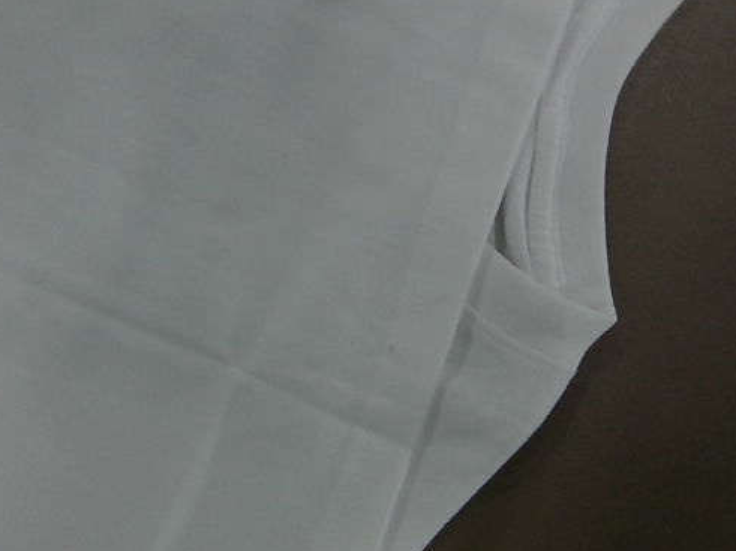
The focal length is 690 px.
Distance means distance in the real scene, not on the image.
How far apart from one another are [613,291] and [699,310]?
33 millimetres

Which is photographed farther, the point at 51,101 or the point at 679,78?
the point at 679,78

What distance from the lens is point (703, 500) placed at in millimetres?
237

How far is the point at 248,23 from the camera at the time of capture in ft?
0.762

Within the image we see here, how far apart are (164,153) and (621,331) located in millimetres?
165

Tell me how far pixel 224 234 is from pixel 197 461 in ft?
0.238

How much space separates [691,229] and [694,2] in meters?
0.086

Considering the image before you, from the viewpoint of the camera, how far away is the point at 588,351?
0.237 meters

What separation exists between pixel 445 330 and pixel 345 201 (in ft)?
0.178

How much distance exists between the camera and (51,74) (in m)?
0.225

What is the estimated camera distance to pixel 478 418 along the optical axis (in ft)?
0.750

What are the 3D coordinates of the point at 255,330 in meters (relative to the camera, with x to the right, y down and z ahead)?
(-0.036, 0.018, 0.224)

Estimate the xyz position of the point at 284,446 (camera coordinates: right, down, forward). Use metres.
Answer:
(-0.027, 0.055, 0.222)

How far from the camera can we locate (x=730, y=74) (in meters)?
0.252

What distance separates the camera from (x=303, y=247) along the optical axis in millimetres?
228

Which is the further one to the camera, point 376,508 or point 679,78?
point 679,78

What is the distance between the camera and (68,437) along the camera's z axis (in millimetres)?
215

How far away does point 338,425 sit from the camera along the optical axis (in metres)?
0.224

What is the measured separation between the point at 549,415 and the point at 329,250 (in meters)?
0.093

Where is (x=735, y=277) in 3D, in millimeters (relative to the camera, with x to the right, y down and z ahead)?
(132, 1, 245)
